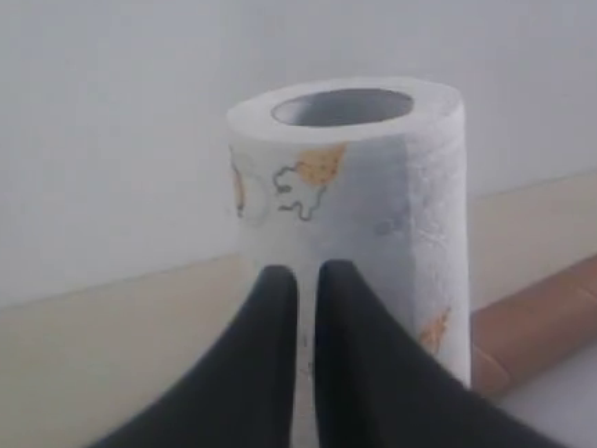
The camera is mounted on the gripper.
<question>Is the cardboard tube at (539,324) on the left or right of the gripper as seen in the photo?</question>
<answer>Right</answer>
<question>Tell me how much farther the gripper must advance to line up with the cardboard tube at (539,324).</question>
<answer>28.0 cm</answer>
